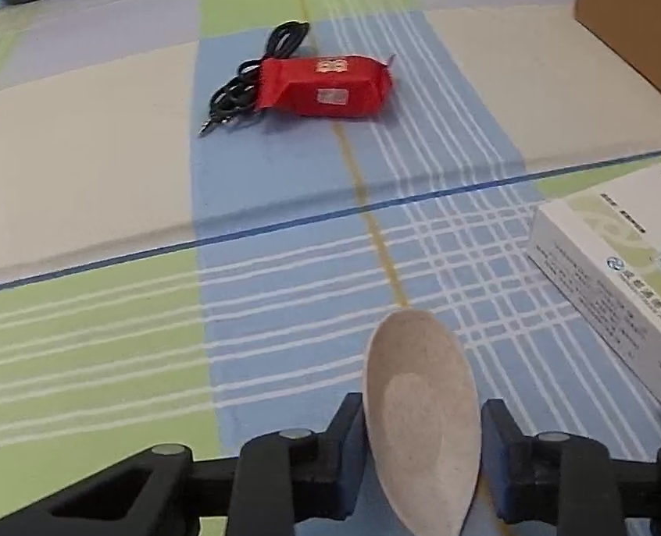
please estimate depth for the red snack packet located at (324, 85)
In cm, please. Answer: 25.4
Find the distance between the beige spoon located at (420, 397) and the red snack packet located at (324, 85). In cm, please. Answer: 15.7
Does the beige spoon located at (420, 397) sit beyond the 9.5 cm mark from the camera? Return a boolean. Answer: True
